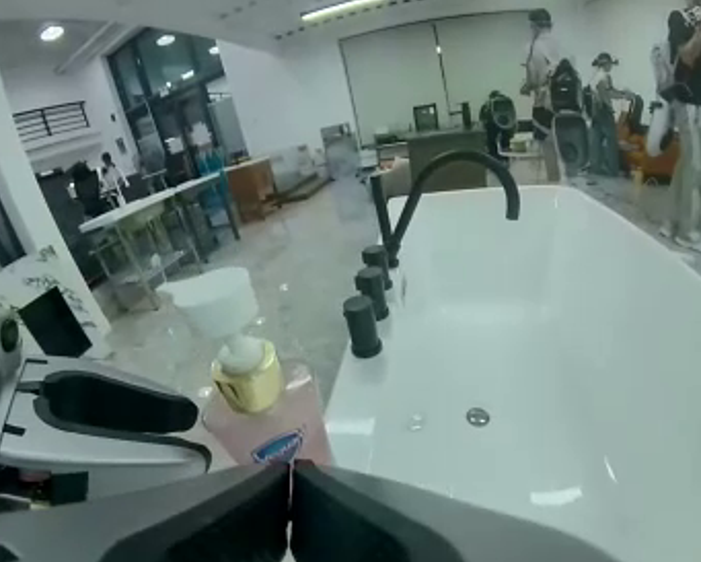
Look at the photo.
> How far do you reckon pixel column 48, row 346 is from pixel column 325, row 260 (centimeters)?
192
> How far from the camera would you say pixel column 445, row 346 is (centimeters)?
111
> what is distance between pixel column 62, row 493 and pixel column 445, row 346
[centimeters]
115
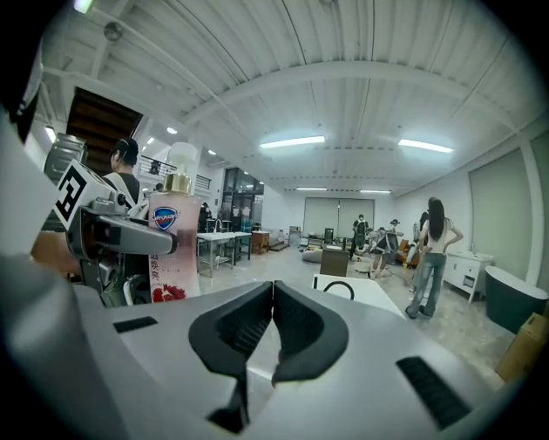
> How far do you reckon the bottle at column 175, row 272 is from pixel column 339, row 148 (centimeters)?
328
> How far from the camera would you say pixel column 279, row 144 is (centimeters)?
217
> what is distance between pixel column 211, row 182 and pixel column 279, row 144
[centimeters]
523
